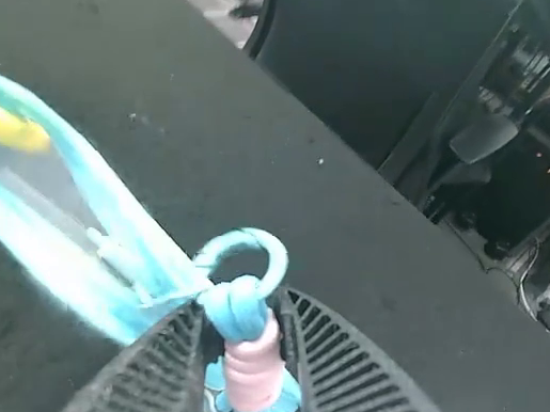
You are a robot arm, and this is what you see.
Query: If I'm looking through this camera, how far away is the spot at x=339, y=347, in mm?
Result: That's 104 millimeters.
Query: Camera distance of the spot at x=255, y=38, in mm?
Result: About 785 millimeters from the camera.
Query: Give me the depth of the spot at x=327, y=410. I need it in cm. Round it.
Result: 9 centimeters from the camera.
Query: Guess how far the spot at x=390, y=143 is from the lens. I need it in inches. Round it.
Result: Its depth is about 31 inches.
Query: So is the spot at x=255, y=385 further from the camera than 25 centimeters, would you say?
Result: no
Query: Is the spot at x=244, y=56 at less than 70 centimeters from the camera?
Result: yes
